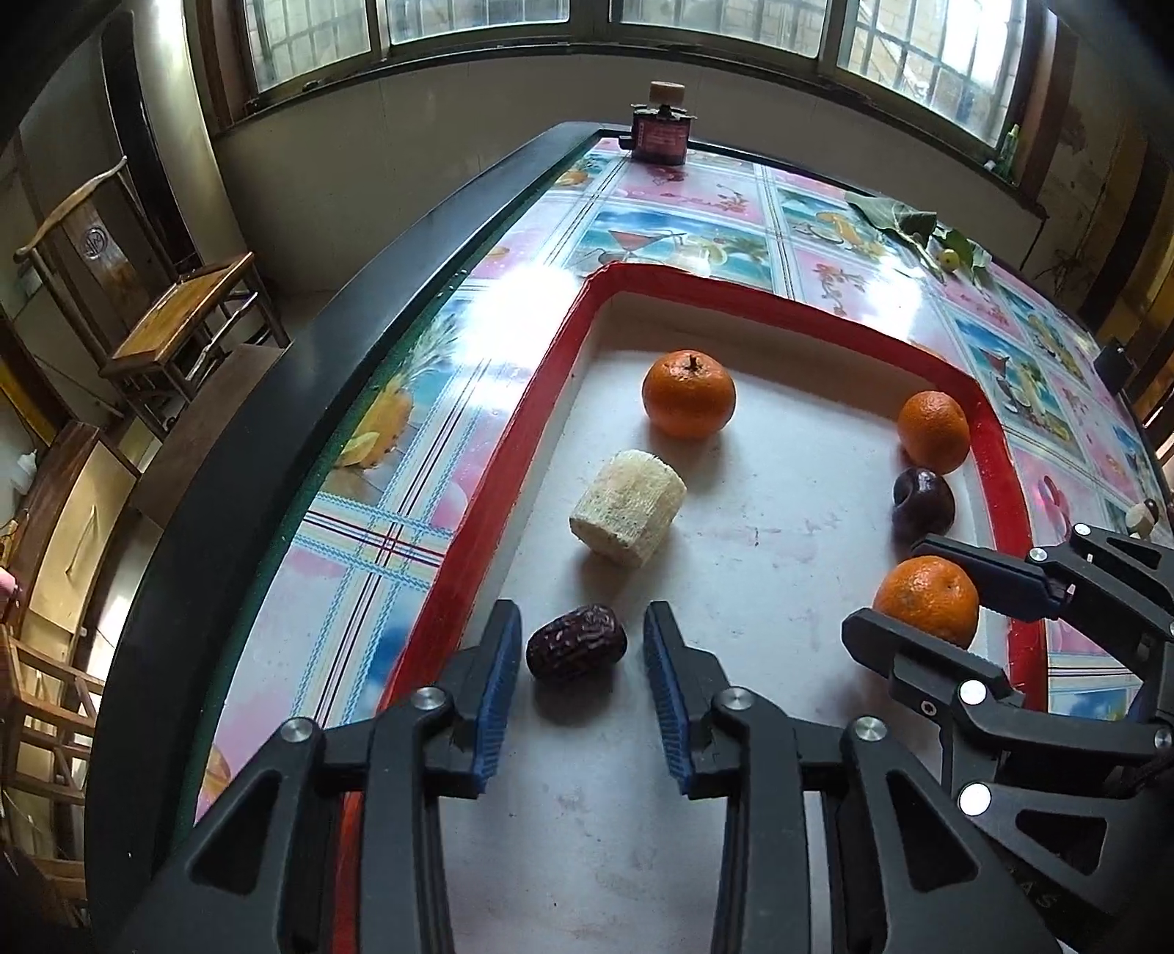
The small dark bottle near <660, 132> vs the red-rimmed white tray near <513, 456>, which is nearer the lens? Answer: The red-rimmed white tray.
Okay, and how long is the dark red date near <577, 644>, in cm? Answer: 2.8 cm.
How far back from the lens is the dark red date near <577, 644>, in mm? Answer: 113 mm.
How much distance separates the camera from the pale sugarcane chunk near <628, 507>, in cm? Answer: 12.5 cm.
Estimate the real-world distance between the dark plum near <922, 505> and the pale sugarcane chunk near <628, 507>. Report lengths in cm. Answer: 11.1 cm.
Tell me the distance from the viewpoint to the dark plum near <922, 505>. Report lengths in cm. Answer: 13.0 cm.
